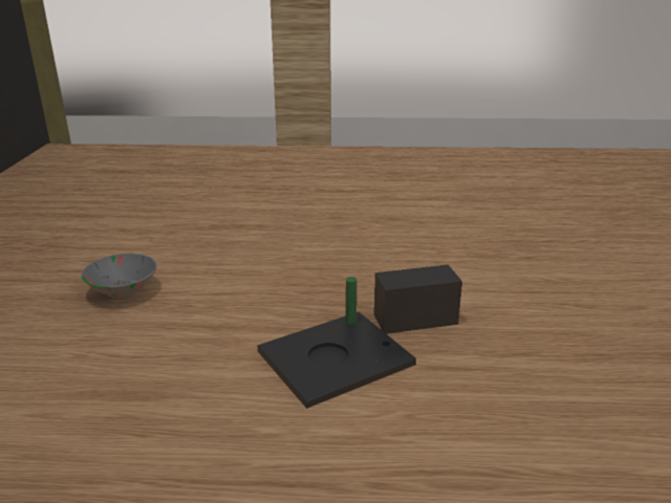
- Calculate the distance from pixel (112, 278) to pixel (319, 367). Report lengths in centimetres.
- 32 cm.
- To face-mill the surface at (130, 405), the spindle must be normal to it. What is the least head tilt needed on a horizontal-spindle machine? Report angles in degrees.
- 90°.
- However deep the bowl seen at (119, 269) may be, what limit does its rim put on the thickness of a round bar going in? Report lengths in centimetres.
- 8 cm.
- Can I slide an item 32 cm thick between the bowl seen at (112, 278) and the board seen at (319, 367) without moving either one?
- Nope.
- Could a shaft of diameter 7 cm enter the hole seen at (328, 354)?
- Nope.
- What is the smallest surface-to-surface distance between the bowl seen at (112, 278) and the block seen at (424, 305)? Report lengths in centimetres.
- 27 cm.
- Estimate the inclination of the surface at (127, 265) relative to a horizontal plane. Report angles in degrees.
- 49°.
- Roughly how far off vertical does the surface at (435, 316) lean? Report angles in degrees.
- 0°.
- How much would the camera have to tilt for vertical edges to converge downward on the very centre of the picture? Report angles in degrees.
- 64°.
